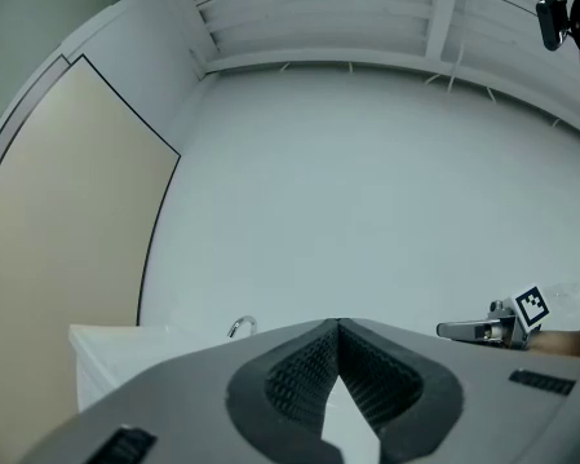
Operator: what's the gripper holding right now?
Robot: nothing
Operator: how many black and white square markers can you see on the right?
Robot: just one
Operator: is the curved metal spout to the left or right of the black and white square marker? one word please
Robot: left
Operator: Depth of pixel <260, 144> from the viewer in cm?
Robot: 112.6
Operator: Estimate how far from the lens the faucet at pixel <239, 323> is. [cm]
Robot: 65.6
